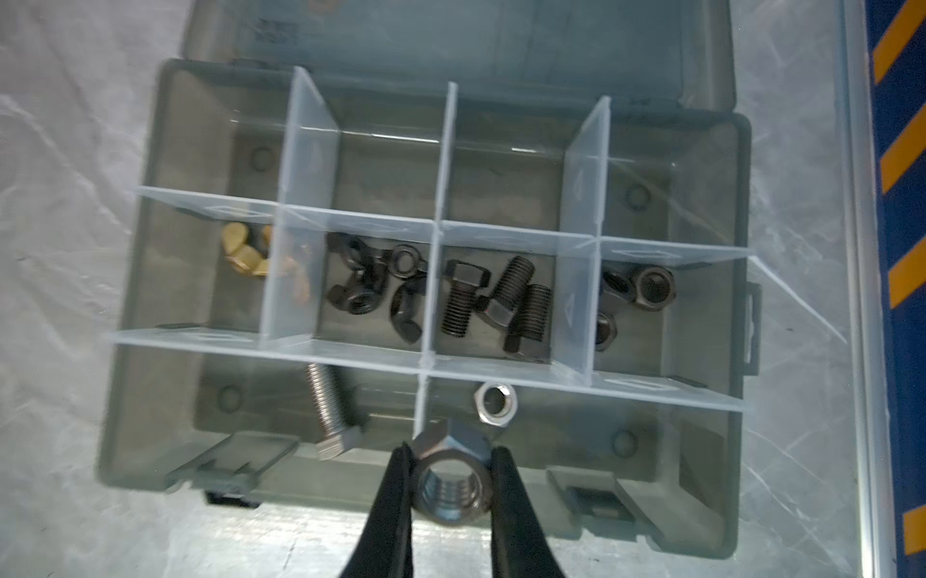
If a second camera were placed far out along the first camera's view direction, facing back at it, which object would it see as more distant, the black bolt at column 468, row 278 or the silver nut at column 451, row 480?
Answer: The silver nut
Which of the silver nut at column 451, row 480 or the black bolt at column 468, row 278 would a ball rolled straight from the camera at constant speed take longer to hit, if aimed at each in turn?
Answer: The black bolt
